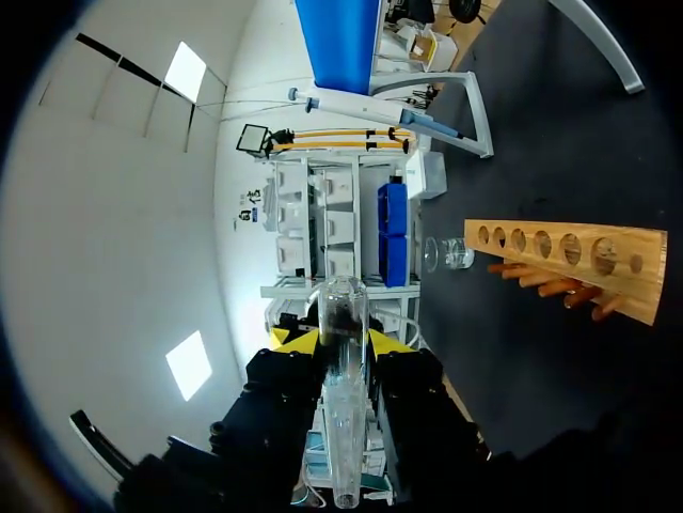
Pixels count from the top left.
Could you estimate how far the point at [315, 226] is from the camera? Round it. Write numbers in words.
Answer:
Seven feet
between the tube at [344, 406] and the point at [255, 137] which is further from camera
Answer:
The point at [255, 137]
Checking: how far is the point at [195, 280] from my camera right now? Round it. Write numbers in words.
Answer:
Seven feet
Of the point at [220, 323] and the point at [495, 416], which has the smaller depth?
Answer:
The point at [495, 416]
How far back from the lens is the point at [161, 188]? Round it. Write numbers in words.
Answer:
Five feet
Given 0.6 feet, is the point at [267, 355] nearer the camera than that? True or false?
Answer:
True
